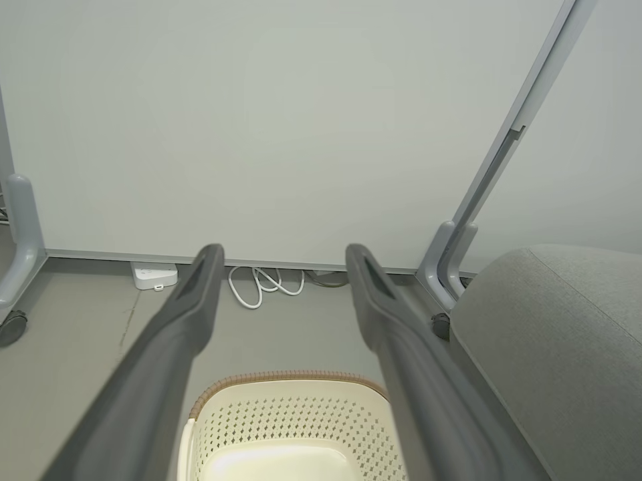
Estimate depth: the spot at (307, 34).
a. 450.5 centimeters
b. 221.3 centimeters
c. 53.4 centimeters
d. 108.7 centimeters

c. 53.4 centimeters

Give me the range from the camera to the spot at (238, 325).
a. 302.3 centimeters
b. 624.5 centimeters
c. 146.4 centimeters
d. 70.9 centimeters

d. 70.9 centimeters

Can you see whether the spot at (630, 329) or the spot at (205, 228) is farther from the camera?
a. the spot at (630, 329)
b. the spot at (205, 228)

b. the spot at (205, 228)

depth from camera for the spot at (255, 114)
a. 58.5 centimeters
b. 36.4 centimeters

a. 58.5 centimeters

